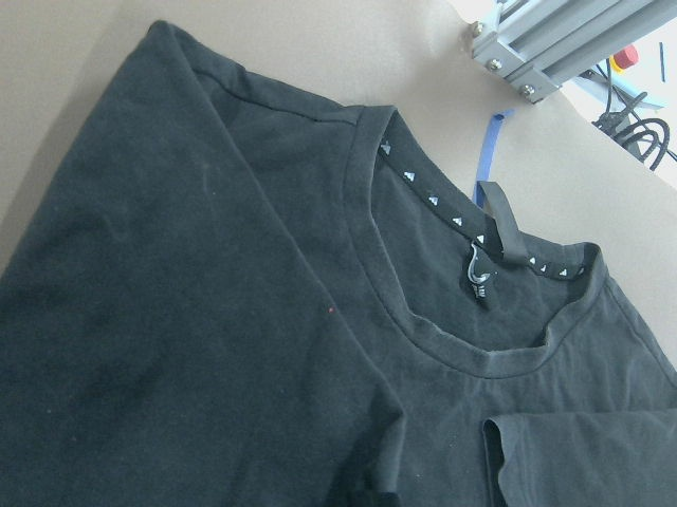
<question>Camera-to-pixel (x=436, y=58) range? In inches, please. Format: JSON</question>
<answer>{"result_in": 13}</answer>
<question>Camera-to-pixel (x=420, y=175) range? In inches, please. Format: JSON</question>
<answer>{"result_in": 11}</answer>
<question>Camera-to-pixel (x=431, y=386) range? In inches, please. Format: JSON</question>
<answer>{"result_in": 10}</answer>
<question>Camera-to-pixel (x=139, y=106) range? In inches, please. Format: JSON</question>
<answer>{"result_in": 8}</answer>
